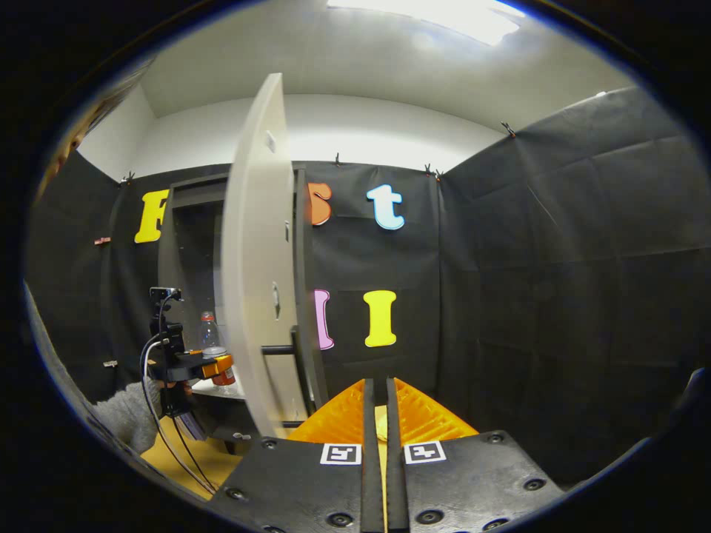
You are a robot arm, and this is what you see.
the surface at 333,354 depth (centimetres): 98.3
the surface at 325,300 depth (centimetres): 101.6
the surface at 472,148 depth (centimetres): 142.4
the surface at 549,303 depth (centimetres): 57.0
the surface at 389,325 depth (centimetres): 104.7
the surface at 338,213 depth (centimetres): 109.4
